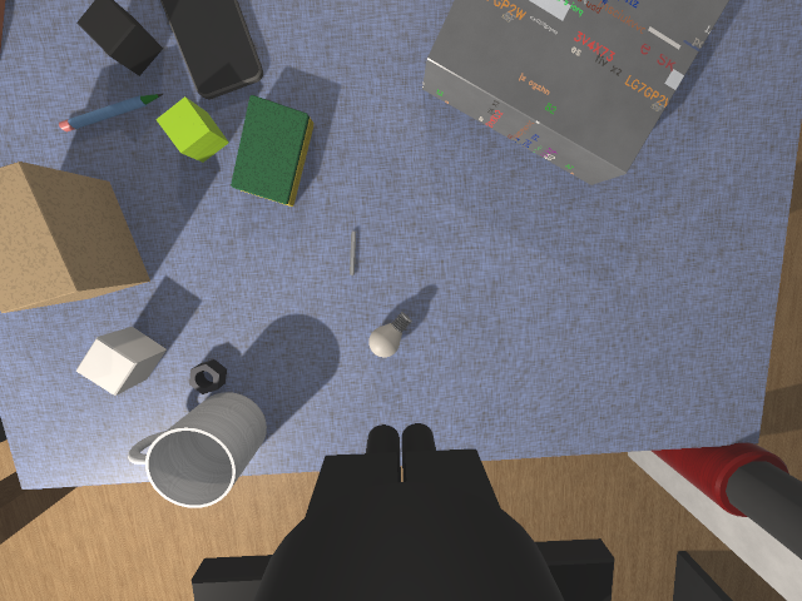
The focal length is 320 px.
Moving forward 0.16 m along where it's aimed, does the hand stay short of the sponge at (272, 150)? (yes/no)
Answer: Yes
Give me the in-plane correction for aiming the gripper at the block at (192, 130).
Answer: Needs 0.191 m to the left and 0.188 m up to point at the block at (192, 130).
If I want the fingers aimed exactly at the driver bit, how do I shift them without going forward?
Answer: It needs 0.047 m to the left and 0.074 m up.
Looking at the image, does the sponge at (272, 150) sit to the right of the end effector? (yes/no)
Answer: No
What would it take, sideways and vertically, for the arm to point at the box at (569, 73)?
Answer: It needs 0.150 m to the right and 0.229 m up.
Compute the displacement from the fingertips to the mug in the end-effector frame.
Answer: 0.230 m to the left, 0.162 m down and 0.230 m forward to reach the mug.
Report fingertip-to-bulb range.
Answer: Roughly 0.215 m.
how far ahead along the gripper direction is the driver bit
Answer: The driver bit is 0.240 m ahead.
